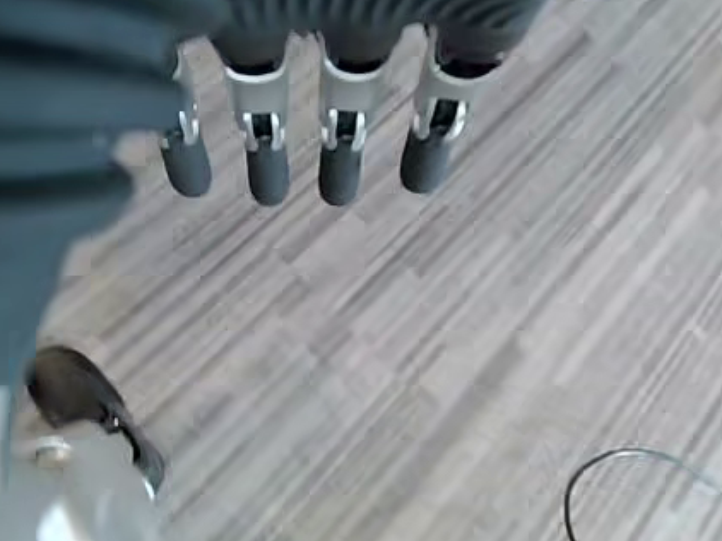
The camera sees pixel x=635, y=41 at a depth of 0.991 m.
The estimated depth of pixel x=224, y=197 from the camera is 0.670 m.
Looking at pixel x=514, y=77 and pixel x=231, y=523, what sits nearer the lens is pixel x=231, y=523.
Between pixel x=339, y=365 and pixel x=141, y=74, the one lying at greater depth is pixel x=339, y=365.
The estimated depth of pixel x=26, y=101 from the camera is 0.059 m.
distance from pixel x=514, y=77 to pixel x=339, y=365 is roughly 0.535 m
